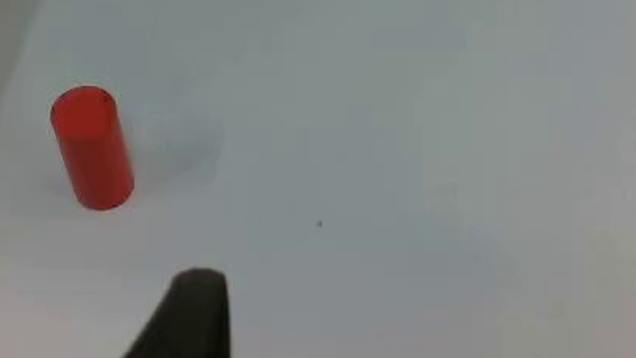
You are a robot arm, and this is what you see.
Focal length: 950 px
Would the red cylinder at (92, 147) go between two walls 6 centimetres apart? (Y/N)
Y.

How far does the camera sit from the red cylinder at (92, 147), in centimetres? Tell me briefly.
Close to 40.5 centimetres.

